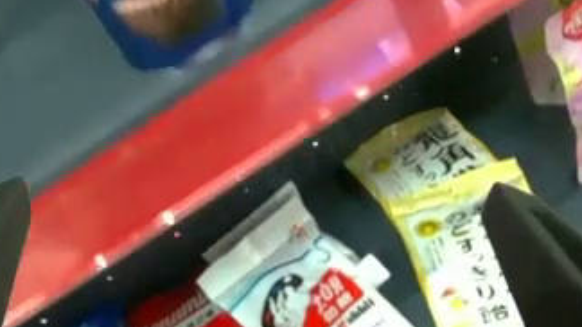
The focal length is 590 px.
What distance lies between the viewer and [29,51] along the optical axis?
1.046 feet

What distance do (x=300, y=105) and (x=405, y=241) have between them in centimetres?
41.9

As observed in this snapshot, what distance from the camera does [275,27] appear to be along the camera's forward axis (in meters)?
0.241

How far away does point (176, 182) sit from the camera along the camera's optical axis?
24.1 centimetres

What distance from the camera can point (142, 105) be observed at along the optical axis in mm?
237

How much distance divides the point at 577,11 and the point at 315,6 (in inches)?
14.56

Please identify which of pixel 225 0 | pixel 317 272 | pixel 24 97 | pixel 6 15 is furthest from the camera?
pixel 317 272

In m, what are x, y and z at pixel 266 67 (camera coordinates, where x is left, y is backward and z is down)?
(0.010, -0.240, -0.037)

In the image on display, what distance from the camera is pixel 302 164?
0.712 metres

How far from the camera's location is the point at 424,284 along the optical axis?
58.9cm

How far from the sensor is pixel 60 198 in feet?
0.753

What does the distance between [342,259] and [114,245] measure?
0.393m

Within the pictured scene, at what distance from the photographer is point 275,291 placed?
597 mm

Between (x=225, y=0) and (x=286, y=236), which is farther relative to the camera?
(x=286, y=236)

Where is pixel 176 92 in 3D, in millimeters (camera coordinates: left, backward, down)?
(46, -237, -28)

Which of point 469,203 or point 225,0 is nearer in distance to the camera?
point 225,0

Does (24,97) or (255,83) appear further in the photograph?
(24,97)

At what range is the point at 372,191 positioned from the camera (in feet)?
2.247

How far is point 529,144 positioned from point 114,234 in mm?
551

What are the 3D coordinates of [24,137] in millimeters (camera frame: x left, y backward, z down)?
(120, -259, -12)

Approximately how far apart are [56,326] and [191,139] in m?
0.535

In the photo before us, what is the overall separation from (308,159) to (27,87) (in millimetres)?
449

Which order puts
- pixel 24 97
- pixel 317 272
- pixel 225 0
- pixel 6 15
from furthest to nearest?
pixel 317 272
pixel 6 15
pixel 24 97
pixel 225 0
